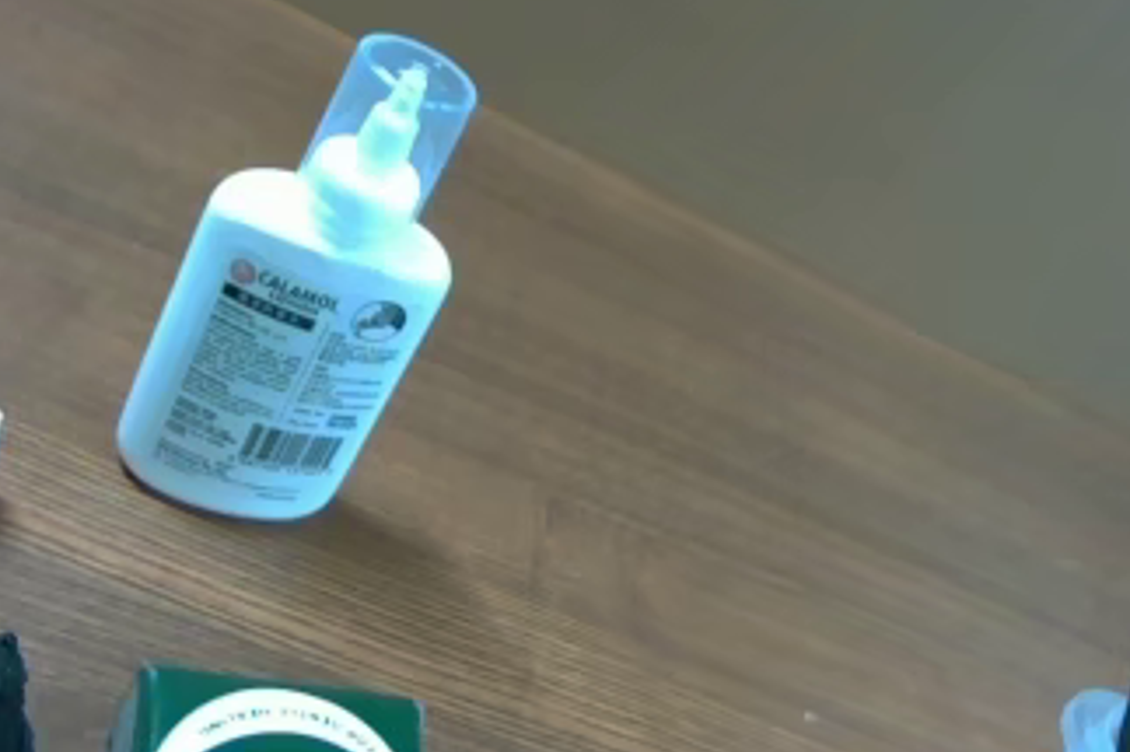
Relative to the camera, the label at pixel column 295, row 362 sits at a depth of 28.4 centimeters.
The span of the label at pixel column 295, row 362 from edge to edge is 4.9 centimeters.
